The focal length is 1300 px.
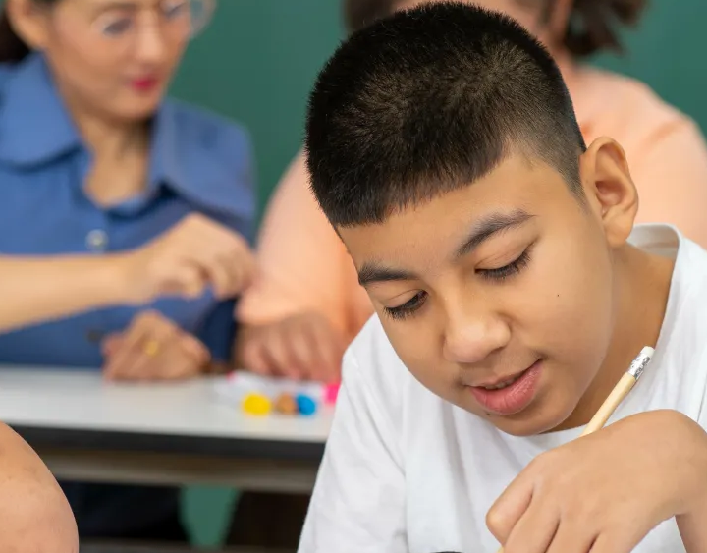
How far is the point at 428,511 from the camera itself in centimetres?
107

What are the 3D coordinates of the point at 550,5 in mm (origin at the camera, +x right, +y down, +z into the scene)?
(314, -432, 2070)

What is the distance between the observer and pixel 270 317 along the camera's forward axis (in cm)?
211

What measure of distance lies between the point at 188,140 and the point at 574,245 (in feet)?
4.69

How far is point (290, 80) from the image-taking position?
342cm

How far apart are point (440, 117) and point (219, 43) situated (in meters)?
2.61

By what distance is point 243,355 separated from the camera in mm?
2049

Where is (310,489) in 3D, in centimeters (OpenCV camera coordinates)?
(-5, 25, 155)

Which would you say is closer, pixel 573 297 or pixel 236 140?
pixel 573 297

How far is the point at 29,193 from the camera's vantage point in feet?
7.07

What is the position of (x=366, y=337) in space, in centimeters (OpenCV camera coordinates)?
(1, 5, 115)

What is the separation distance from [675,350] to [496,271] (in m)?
0.21

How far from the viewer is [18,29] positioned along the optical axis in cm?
224

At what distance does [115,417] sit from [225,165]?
758 millimetres

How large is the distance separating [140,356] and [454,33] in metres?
1.09

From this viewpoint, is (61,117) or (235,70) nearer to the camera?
(61,117)

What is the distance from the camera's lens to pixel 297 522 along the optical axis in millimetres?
2117

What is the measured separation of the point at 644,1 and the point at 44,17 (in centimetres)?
102

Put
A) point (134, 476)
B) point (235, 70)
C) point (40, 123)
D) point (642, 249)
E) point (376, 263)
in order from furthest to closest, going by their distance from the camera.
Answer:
point (235, 70), point (40, 123), point (134, 476), point (642, 249), point (376, 263)

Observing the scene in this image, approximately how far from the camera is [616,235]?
99 cm

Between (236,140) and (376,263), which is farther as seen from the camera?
(236,140)

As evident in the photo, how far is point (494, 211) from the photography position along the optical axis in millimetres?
882

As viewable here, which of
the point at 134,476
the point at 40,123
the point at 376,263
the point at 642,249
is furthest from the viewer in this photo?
the point at 40,123
